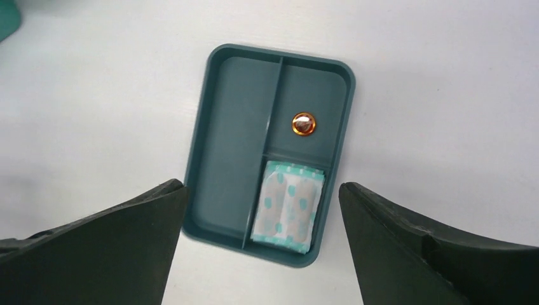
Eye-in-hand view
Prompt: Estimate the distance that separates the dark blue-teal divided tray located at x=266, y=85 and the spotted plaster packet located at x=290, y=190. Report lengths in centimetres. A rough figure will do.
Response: 12 cm

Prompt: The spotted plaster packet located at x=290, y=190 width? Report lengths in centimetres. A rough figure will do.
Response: 6 cm

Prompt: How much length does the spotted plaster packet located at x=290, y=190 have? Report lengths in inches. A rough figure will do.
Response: 4 in

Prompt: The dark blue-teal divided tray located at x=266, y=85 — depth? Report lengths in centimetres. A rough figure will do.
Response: 31 cm

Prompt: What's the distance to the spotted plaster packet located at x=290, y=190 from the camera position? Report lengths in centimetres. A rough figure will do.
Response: 30 cm

